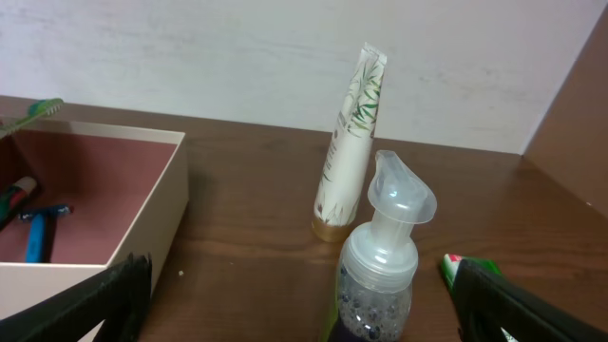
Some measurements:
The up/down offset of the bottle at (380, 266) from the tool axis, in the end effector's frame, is 4.5 cm down.
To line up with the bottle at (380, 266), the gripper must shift right.
